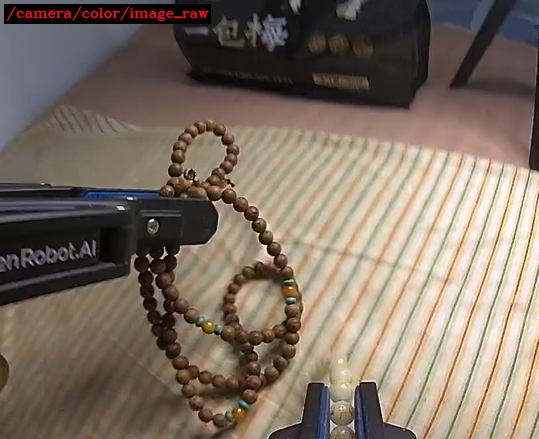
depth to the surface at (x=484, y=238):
20.3 centimeters
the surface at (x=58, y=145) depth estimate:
37.8 centimeters
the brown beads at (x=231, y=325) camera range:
19.5 centimeters
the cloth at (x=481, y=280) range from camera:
18.7 centimeters
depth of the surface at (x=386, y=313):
18.7 centimeters
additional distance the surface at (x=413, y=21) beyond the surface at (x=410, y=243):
5.0 centimeters
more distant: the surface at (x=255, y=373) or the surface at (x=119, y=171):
the surface at (x=119, y=171)
